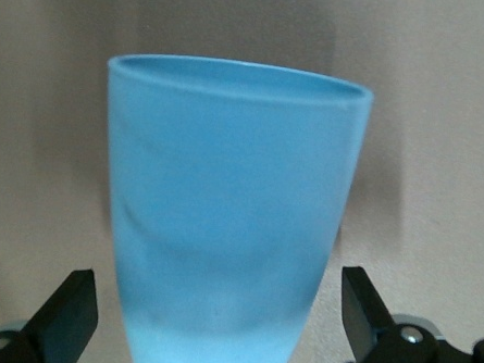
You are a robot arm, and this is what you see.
Q1. fingertips—the cup distance?
[A] 7.0 cm
[B] 4.1 cm
A1. B

